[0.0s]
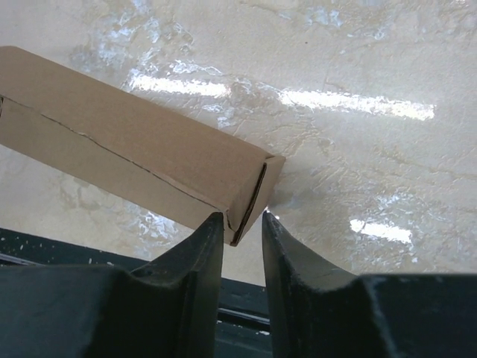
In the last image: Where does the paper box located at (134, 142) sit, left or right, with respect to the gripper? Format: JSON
{"result": "left"}
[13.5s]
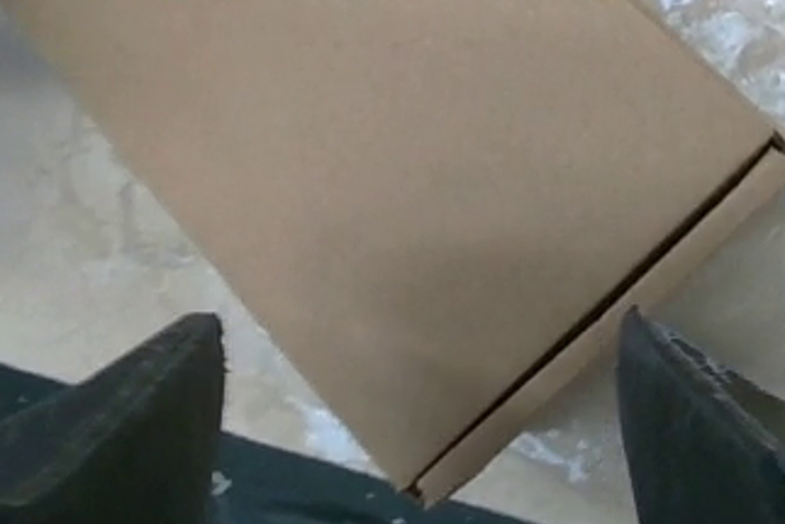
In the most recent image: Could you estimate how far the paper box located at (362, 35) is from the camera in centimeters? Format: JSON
{"result_cm": 17.6}
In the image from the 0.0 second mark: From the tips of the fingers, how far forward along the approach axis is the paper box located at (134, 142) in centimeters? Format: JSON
{"result_cm": 4.0}
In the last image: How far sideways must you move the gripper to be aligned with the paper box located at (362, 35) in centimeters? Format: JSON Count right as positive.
{"right_cm": -1.1}
